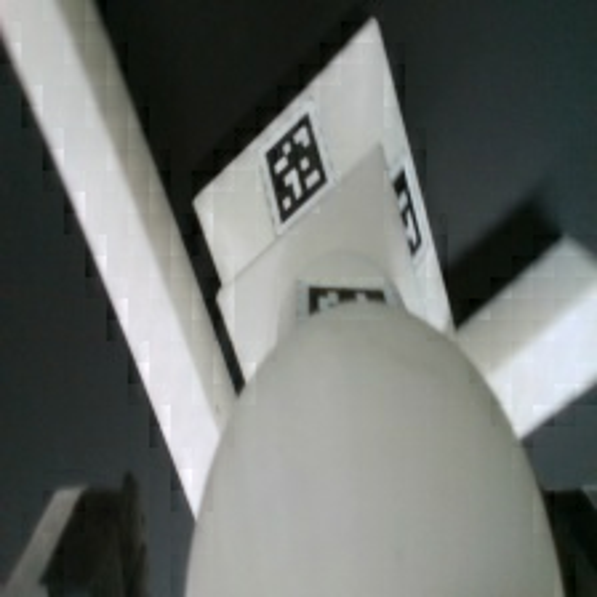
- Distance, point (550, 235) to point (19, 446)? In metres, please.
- Approximately 0.258 metres.
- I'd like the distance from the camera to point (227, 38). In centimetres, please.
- Its depth is about 17.6 centimetres.
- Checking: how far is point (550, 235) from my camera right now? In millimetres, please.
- About 189 millimetres.
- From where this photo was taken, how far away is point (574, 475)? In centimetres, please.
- 21.0 centimetres or so.
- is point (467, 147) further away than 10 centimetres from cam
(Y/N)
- Y.
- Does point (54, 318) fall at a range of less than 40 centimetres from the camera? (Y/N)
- Y.
